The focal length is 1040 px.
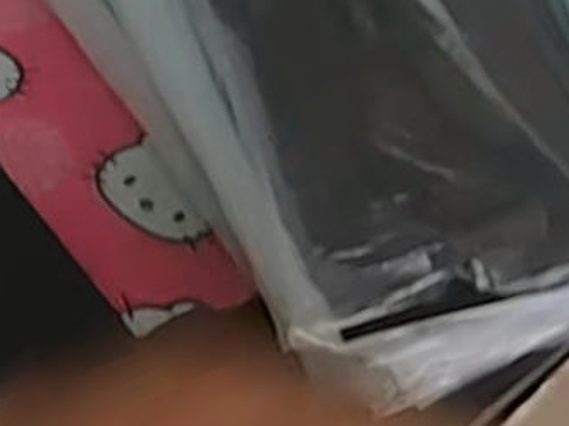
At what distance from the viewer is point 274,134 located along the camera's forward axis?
583mm

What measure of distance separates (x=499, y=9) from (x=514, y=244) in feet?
0.684

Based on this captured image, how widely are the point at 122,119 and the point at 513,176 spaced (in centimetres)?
23.1

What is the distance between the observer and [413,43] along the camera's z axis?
632 mm

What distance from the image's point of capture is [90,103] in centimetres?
64.4

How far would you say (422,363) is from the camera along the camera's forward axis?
0.537m

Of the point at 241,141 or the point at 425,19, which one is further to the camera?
the point at 425,19

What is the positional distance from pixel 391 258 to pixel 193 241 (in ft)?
0.401

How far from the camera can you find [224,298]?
58.0 cm

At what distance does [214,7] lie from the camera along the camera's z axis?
634 millimetres

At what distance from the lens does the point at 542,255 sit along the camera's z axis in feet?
1.808

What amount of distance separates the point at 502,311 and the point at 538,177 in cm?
8.8

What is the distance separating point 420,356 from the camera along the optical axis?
1.758ft

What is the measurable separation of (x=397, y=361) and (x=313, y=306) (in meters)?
0.055

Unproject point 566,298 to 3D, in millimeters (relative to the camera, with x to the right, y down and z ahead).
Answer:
(143, 44, 560)

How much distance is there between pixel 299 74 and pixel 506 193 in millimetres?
132

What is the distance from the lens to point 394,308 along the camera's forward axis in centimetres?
51.9

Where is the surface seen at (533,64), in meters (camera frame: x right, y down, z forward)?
(0.149, -0.090, 0.665)

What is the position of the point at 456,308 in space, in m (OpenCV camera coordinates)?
(0.085, 0.048, 0.538)

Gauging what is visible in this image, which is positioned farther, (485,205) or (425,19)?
(425,19)
